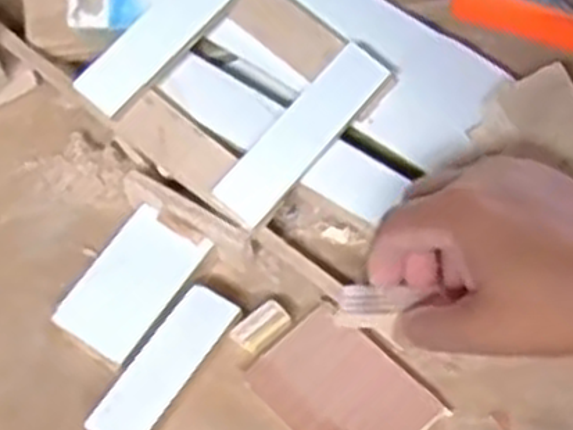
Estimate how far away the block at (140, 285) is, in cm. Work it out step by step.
Edge pixels: (175, 230), (84, 346)
Real span: about 7.2 cm
Span in pixels = sqrt((175 - 84)^2 + (346 - 230)^2) = 147 px
Focal length: about 990 px
Depth = focal length * real span / span in pixels = 990 * 7.2 / 147 = 48.5 cm
